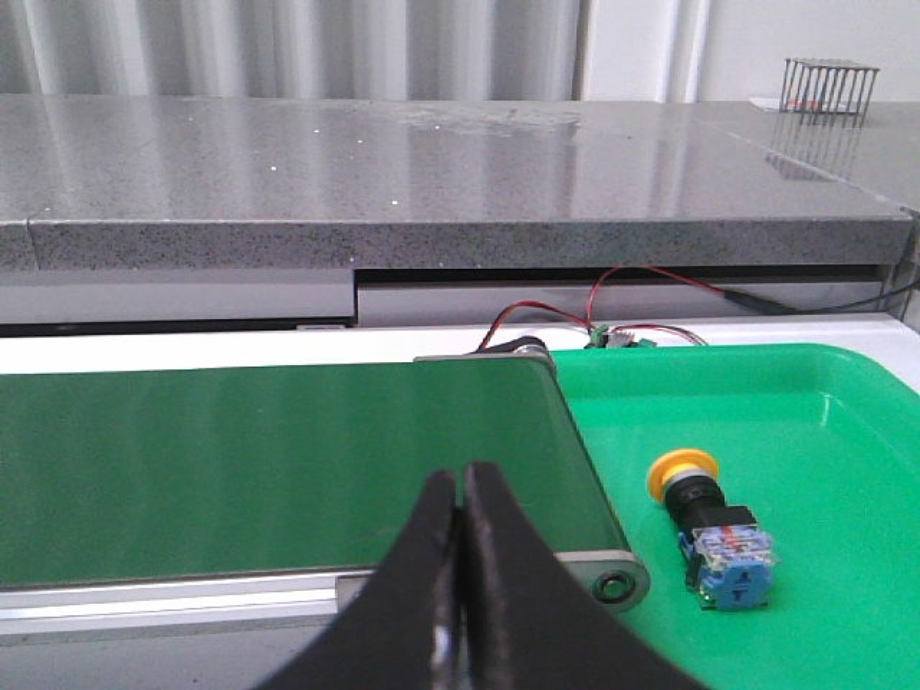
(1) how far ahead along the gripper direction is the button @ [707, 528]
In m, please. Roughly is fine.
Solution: Still 0.18 meters.
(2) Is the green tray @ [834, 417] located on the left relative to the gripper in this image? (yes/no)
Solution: No.
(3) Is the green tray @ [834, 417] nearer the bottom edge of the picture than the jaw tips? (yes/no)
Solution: No.
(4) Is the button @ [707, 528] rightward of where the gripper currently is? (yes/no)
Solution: Yes.
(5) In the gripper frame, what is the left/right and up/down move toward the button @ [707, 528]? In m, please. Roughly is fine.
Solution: The sideways and vertical offset from the gripper's axis to the button @ [707, 528] is 0.11 meters right and 0.13 meters down.
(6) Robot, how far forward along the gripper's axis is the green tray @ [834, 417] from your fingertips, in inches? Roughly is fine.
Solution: 13 inches forward.
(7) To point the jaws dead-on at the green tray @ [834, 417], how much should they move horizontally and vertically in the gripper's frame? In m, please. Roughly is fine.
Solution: Move the gripper 0.24 meters right and 0.15 meters down.
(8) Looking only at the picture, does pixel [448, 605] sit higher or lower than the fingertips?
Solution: In the picture, pixel [448, 605] appears lower than the fingertips.
